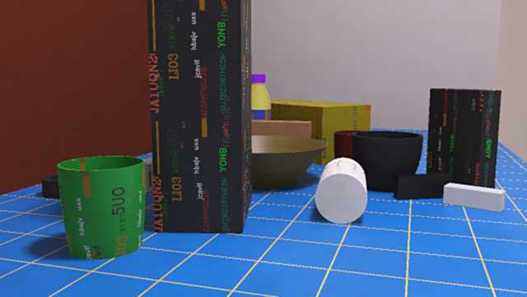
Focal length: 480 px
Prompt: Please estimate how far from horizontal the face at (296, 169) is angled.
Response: Approximately 51°

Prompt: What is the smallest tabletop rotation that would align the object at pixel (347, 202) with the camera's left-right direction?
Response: Approximately 79°

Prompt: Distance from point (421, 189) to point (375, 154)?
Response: Approximately 0.059 m

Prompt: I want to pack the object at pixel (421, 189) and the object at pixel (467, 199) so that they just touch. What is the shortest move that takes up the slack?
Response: Approximately 0.010 m

